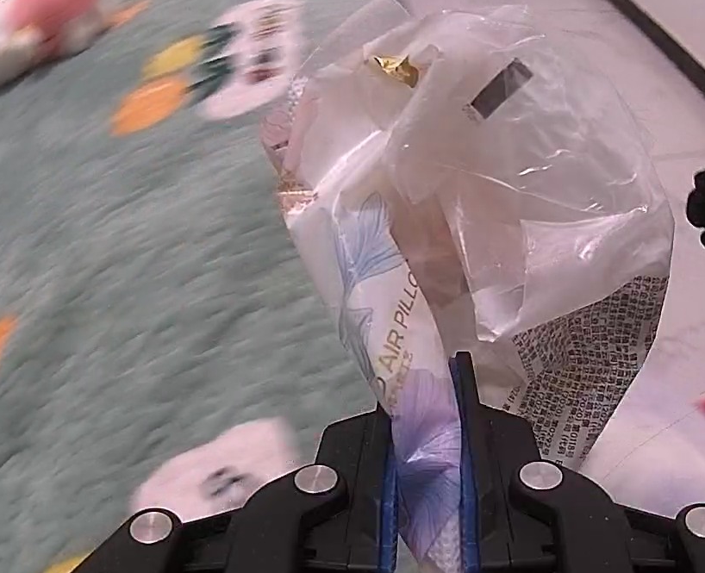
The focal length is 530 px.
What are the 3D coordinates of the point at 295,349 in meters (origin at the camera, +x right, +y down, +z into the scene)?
(-0.035, 0.038, 0.322)

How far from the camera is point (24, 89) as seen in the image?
601 mm

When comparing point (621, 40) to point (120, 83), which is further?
point (621, 40)

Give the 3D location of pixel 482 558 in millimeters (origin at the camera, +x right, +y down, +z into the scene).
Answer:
(16, 37, 64)

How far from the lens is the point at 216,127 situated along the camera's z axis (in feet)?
1.509

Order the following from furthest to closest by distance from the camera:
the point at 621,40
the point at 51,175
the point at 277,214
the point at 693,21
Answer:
the point at 621,40 → the point at 693,21 → the point at 51,175 → the point at 277,214

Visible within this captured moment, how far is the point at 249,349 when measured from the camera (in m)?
0.329

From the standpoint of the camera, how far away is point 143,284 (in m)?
0.369

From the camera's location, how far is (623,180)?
0.095m

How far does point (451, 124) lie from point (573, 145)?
0.025 m

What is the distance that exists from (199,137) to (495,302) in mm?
418

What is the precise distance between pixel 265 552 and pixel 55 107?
2.119ft

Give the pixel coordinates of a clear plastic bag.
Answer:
(494, 194)

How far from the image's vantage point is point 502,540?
0.067 meters

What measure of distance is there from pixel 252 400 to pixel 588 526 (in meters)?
0.262

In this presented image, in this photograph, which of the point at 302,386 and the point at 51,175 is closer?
the point at 302,386

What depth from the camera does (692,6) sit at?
1.174 m

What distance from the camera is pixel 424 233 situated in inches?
3.93
